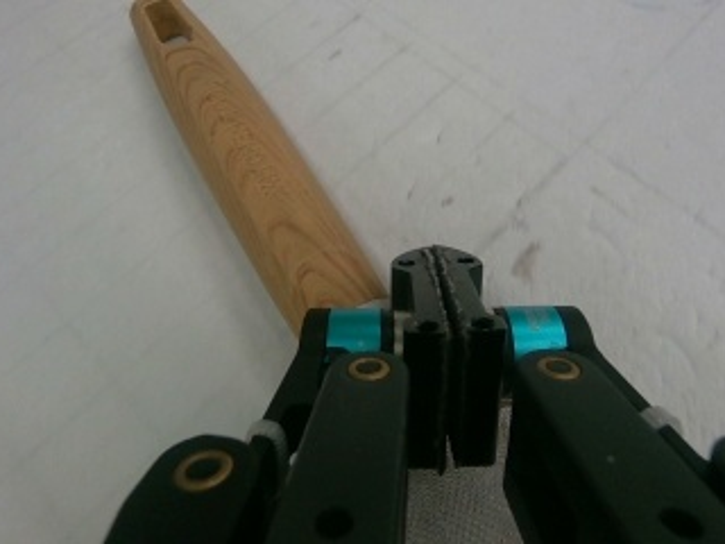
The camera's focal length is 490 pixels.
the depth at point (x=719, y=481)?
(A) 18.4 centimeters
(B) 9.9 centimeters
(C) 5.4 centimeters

(C)

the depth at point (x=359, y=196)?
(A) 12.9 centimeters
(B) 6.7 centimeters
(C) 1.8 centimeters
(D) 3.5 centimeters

(A)

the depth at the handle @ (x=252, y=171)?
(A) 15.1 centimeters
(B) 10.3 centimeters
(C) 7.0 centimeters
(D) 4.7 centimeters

(B)

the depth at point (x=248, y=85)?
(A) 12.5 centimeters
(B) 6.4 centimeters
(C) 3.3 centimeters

(A)

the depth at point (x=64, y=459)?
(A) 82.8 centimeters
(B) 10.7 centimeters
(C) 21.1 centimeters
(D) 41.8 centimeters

(B)

